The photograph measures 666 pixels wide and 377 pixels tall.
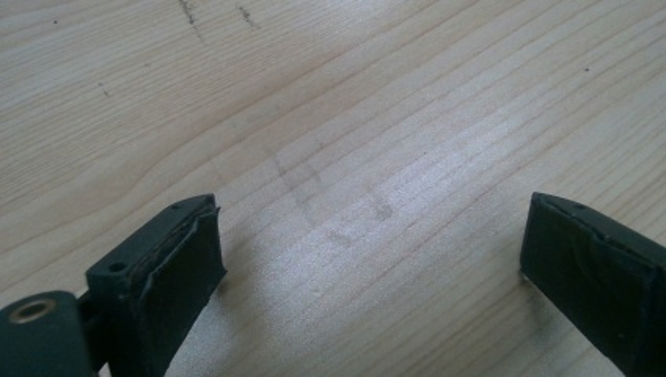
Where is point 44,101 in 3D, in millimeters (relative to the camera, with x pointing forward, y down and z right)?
(132, -34, -113)

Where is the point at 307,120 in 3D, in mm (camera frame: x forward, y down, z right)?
(124, -25, -10)

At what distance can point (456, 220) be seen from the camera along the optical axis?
0.354 feet

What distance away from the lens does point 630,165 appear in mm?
112

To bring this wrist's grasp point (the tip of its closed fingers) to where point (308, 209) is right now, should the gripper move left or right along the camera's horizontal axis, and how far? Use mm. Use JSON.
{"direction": "left", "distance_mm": 18}

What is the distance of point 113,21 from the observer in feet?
0.480

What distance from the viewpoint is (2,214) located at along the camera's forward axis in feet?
0.380

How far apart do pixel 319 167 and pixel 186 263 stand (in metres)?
0.056

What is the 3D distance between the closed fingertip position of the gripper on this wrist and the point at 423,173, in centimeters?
2.4

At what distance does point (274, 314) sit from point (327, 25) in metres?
0.113

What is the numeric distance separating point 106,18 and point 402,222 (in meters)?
0.153

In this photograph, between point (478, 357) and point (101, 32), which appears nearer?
point (478, 357)

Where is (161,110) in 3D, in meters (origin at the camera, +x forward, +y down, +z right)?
(0.128, -0.029, -0.065)

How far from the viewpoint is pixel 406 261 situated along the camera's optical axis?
10.4cm

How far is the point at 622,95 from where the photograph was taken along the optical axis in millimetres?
122

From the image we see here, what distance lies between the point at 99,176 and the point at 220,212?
47mm

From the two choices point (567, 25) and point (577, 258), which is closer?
point (577, 258)

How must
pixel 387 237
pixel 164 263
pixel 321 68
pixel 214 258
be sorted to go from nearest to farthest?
pixel 164 263
pixel 214 258
pixel 387 237
pixel 321 68

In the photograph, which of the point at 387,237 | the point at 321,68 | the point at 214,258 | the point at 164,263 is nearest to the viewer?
the point at 164,263

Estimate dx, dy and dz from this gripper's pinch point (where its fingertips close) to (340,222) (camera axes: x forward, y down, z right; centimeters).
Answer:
(-0.4, 0.3, -0.7)

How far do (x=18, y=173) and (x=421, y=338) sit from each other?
148 mm

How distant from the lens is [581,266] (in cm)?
6.9

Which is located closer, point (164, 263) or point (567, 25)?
point (164, 263)

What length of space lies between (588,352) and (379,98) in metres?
0.100

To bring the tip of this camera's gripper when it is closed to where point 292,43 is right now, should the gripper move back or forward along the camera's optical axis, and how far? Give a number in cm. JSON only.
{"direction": "forward", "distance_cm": 2.4}

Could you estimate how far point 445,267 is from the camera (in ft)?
0.337

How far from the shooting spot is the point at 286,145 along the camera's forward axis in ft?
0.394
